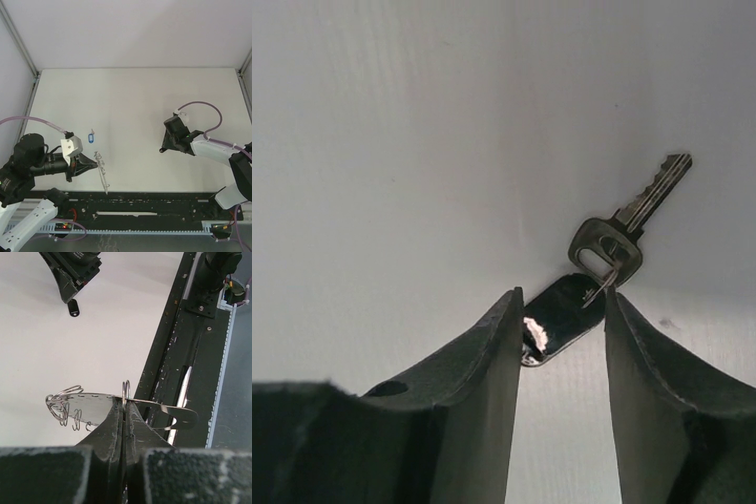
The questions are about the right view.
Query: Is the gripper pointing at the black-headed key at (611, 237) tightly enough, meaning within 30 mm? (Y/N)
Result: Y.
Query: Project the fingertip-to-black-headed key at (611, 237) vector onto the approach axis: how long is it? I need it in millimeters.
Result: 22
